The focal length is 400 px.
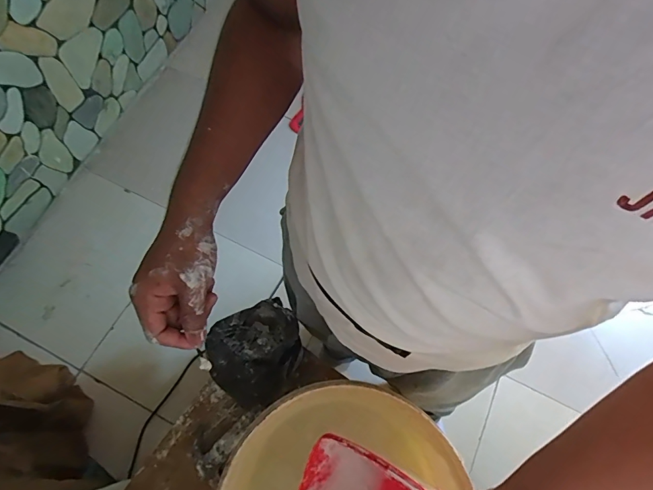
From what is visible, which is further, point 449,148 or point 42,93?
point 42,93

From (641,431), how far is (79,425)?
1.246 metres

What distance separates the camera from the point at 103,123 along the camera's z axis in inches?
60.30

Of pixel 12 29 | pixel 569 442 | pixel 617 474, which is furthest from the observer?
pixel 12 29

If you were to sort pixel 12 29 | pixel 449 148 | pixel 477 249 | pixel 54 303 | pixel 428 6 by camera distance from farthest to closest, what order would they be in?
1. pixel 54 303
2. pixel 12 29
3. pixel 477 249
4. pixel 449 148
5. pixel 428 6

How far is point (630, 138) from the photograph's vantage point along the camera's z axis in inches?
5.89

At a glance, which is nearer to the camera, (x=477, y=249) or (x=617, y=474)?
(x=477, y=249)

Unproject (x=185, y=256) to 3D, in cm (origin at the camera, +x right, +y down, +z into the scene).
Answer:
(-12.3, 1.0, 35.0)

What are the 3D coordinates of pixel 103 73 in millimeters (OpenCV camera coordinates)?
(-827, -636, 1484)

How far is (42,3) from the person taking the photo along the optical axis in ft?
3.883

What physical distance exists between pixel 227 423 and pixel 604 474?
2.250ft

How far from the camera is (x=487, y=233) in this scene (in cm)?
22.2

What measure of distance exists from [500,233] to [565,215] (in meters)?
0.037

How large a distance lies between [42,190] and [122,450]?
2.885 feet

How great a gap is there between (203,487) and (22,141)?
1.115 meters

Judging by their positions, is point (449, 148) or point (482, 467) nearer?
point (449, 148)

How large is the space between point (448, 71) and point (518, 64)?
31 millimetres

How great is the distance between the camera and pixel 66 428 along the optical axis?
40.61 inches

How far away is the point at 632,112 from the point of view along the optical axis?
5.72 inches

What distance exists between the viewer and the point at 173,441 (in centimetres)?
79.1

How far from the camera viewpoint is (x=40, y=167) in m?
1.296

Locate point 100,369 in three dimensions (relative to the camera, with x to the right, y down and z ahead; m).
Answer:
(-0.678, 0.372, 1.198)

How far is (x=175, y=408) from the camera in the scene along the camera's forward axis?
1.211 metres
